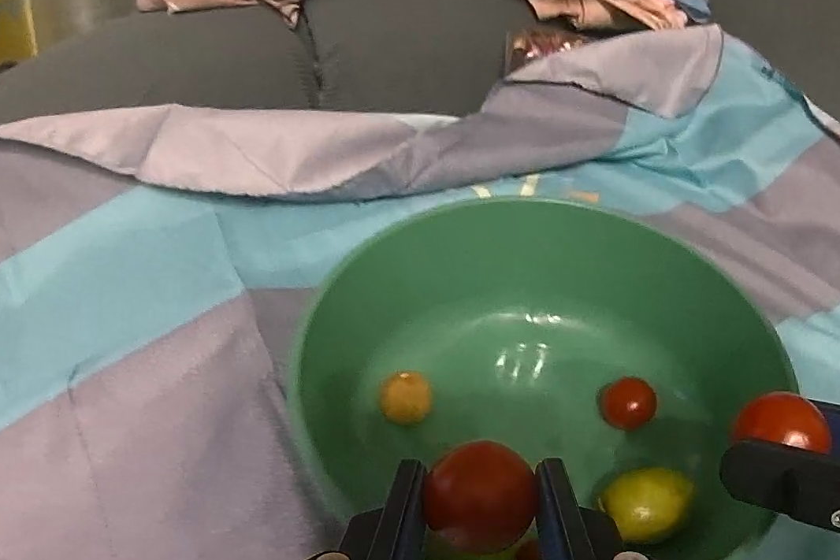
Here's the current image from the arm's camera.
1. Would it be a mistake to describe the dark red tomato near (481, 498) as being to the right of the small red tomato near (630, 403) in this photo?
yes
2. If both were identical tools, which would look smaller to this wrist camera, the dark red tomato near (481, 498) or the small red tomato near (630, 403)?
the small red tomato
